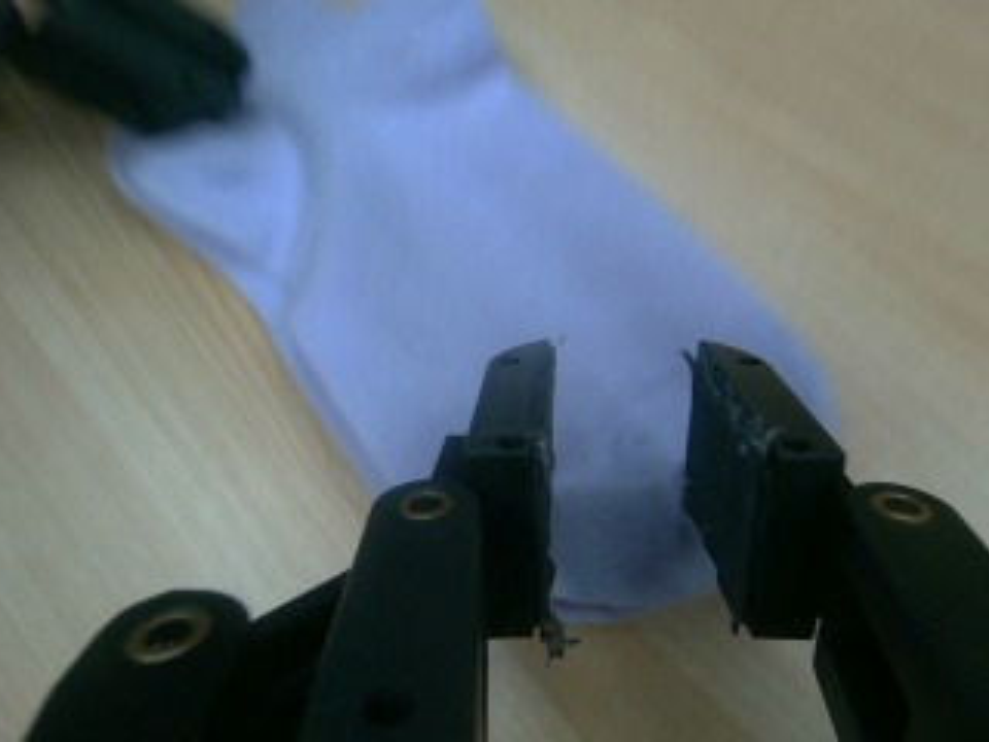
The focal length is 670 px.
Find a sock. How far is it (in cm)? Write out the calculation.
Location: (428, 233)
Edges: (331, 434), (611, 167)
Apparent span = sqrt((611 - 331)^2 + (434 - 167)^2) = 387 px
Physical span ≈ 9.4 cm
Distance from the camera = focal length * physical span / apparent span = 670 * 9.4 / 387 = 16.3 cm
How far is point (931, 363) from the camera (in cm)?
15.2
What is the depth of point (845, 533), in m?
0.069
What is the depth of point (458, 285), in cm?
15.2
